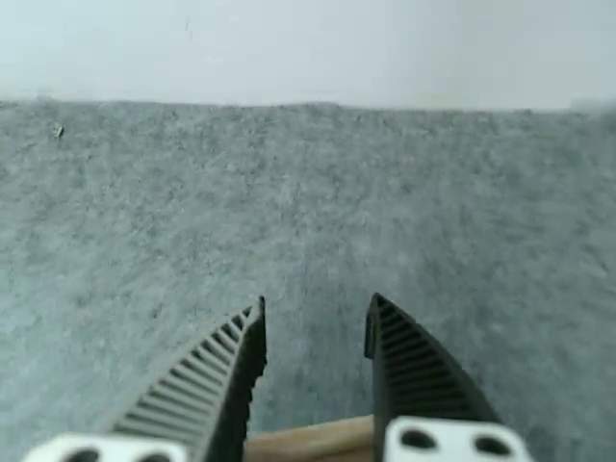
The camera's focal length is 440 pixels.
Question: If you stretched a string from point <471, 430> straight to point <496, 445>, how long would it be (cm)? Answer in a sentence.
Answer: A straight line from point <471, 430> to point <496, 445> would be 0.5 centimetres long.

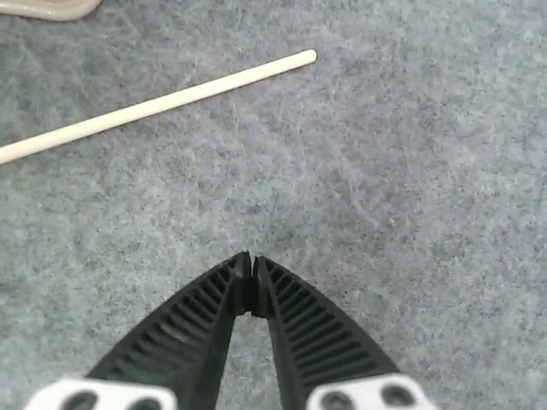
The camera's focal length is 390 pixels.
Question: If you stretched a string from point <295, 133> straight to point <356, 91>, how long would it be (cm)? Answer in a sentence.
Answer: A straight line from point <295, 133> to point <356, 91> would be 3.7 centimetres long.

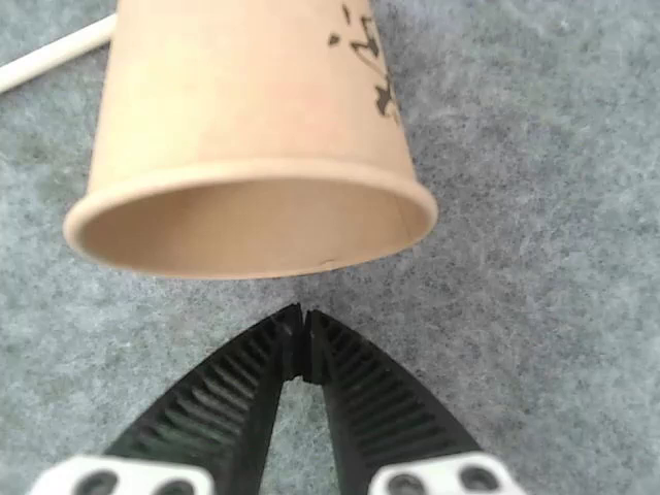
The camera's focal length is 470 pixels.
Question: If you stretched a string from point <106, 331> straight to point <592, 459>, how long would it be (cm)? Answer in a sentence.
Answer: A straight line from point <106, 331> to point <592, 459> would be 14.0 centimetres long.

